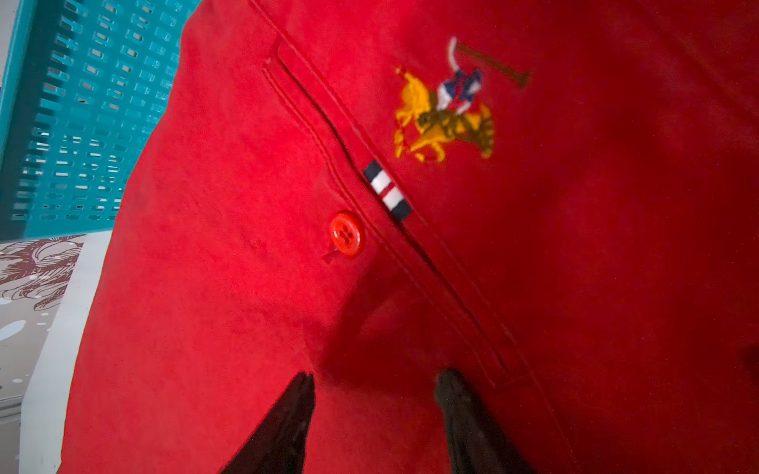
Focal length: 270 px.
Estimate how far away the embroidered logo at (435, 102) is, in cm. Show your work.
True size ≈ 3.1 cm
Endpoints: (403, 86), (494, 131)
Size in pixels = √((494 − 403)² + (131 − 86)²) = 102 px
Depth = focal length × true size / size in pixels = 270 × 3.1 / 102 = 8.2 cm
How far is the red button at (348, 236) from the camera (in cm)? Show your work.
True size ≈ 1.6 cm
Endpoints: (338, 212), (357, 254)
Size in pixels = √((357 − 338)² + (254 − 212)²) = 46 px
Depth = focal length × true size / size in pixels = 270 × 1.6 / 46 = 9.4 cm
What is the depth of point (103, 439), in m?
0.169
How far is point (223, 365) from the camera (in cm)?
12.8
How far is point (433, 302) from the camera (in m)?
0.088
